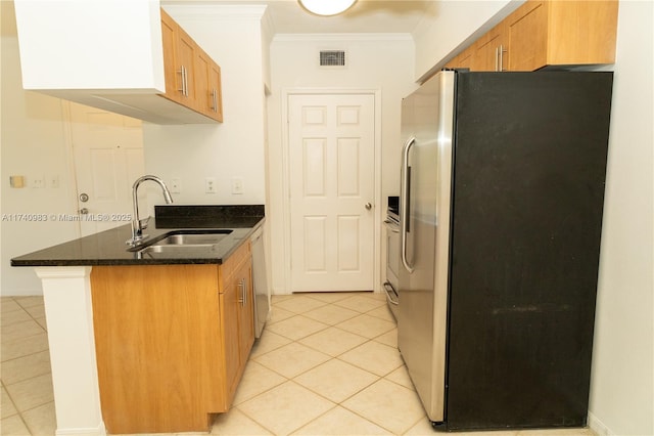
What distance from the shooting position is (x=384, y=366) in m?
2.60

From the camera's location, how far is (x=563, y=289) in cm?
187

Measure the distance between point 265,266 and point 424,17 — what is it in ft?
8.00

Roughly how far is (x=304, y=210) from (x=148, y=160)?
1493mm

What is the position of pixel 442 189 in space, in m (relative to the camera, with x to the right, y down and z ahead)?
(0.52, -0.13, 1.78)

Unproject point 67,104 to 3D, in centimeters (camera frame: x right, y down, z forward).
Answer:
(-250, -109, 384)

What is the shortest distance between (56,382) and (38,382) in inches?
33.8

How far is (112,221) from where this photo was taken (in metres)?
3.94

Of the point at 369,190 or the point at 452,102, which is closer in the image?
the point at 452,102

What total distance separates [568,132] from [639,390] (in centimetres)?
113

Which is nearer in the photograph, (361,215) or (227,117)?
(227,117)

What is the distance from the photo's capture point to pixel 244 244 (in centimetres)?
246

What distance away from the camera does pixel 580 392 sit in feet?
6.31

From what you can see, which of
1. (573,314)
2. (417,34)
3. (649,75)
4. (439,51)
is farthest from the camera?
(417,34)

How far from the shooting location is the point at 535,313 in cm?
188

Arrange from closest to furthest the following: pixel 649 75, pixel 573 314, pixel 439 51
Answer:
pixel 649 75 → pixel 573 314 → pixel 439 51

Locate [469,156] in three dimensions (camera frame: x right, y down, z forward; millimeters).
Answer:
(637, -276, 1780)

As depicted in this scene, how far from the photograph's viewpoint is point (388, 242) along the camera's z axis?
3570 mm

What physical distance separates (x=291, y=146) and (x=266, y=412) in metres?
2.50

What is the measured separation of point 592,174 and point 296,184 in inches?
104

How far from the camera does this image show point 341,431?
1.97 m

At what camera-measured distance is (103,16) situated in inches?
67.4

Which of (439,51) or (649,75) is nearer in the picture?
(649,75)
